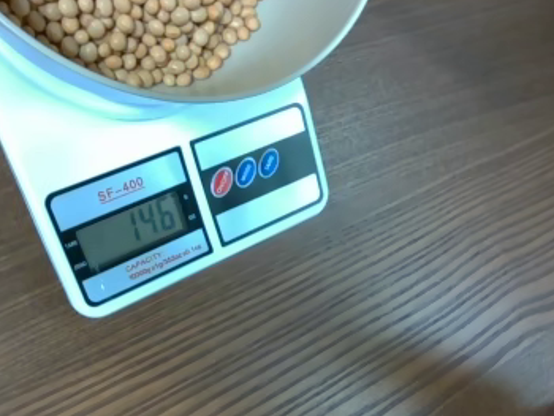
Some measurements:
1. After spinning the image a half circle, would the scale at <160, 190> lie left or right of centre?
Right.
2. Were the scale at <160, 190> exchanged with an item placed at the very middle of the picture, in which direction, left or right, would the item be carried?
Left.
